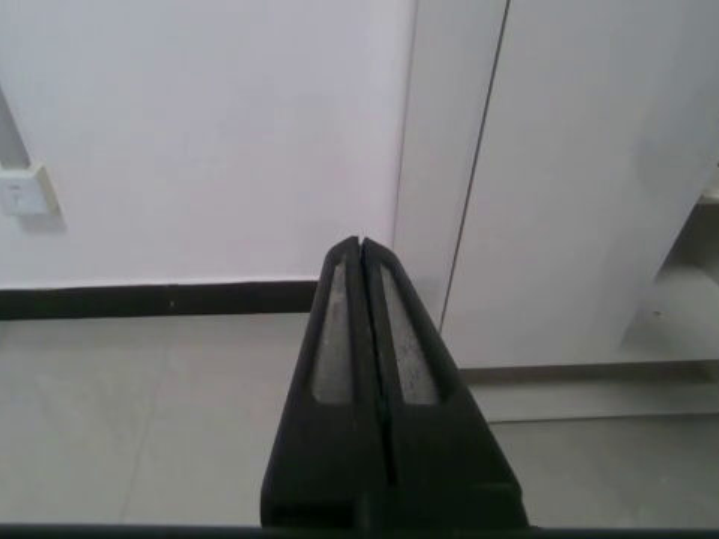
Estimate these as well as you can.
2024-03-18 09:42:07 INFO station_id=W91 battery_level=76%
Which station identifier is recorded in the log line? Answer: The recorded station identifier is W91.
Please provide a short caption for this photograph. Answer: Robot gripper facing a white wall
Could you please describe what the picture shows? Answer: The picture shows a dark gripper with its tapered fingers together, in front of a white wall with a dark skirting board, a pale cabinet-like unit and a light tiled floor.
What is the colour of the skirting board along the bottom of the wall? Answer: Black
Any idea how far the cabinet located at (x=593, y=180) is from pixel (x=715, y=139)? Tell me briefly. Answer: Best guess: 11.3 centimeters.
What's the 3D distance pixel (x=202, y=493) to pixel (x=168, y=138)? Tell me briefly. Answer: It's about 48.5 centimeters.
